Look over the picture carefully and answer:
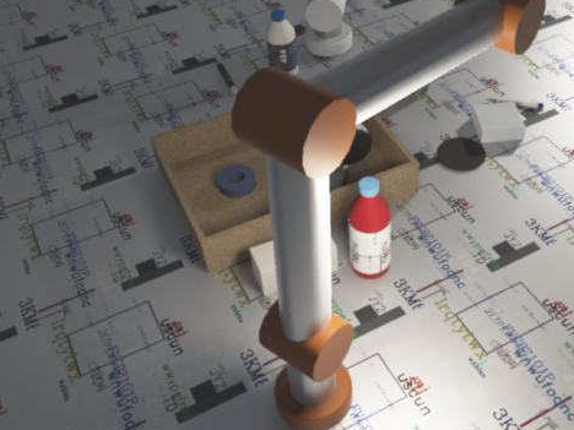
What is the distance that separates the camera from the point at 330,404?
1011 mm

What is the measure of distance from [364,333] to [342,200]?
24.5 centimetres

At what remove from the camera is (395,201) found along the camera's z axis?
131.5 centimetres

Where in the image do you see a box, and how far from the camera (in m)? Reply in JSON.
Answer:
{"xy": [498, 121], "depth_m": 1.398}

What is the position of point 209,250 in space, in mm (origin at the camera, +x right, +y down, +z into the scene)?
(-124, 57, 1204)

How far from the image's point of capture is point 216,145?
1.45 m

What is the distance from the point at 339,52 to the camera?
5.398 ft

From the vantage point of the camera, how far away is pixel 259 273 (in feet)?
3.83

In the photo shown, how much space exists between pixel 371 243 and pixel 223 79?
2.117 ft

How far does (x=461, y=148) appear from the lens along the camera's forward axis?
4.570 ft

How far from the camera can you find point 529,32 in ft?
2.93

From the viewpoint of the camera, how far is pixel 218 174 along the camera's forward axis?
54.19 inches

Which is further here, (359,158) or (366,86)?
(359,158)

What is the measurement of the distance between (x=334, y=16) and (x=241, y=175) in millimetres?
450

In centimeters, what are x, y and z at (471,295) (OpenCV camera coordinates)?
(29.4, 13.0, 115.5)

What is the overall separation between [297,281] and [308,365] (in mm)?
132

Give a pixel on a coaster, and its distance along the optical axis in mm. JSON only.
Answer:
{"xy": [461, 153], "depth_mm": 1383}

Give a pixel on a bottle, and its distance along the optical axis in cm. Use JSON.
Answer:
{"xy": [281, 43], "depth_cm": 154.4}
